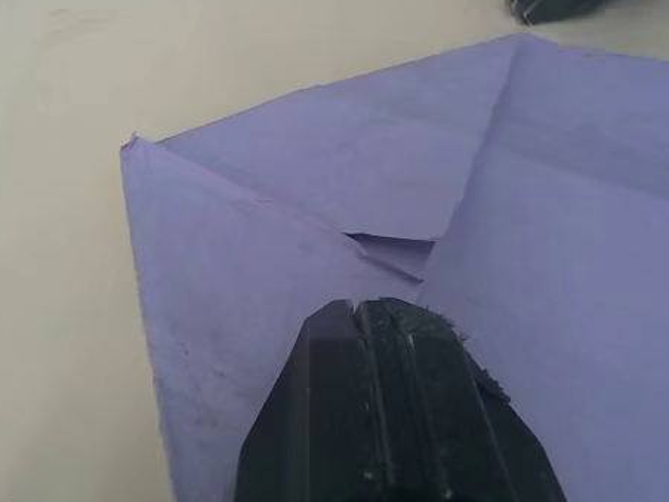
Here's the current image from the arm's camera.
Question: Tell me how far into the scene pixel <54, 367> sits, measured from the camera. Measure in centimetres. Roughly is fine. Digits only.
Answer: 10

Question: does pixel <209, 185> exceed 5 cm in distance from the camera
(yes/no)
Answer: yes

Question: depth of pixel <511, 206>
Measure in centimetres. Roughly is fine. Digits only.
Answer: 11

